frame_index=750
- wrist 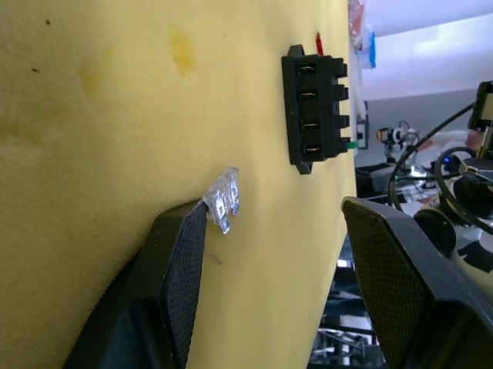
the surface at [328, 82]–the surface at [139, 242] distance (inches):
6
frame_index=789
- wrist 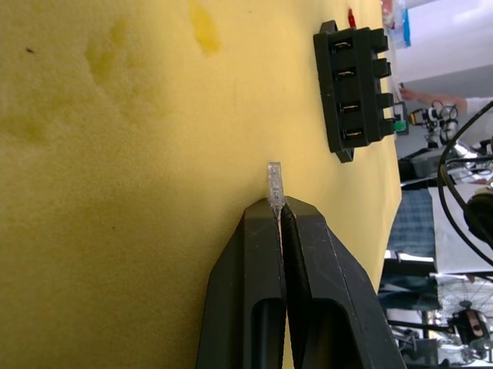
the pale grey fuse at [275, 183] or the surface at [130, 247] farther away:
pale grey fuse at [275, 183]
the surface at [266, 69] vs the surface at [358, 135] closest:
surface at [266, 69]
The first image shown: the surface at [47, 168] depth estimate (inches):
2
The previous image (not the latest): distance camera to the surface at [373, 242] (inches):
3
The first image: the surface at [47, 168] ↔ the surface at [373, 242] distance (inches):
3
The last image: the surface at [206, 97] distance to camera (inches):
3
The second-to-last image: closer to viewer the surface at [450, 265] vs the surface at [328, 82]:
surface at [450, 265]
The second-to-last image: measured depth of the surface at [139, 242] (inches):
3
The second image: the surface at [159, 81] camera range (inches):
3
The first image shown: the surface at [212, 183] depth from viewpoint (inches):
4
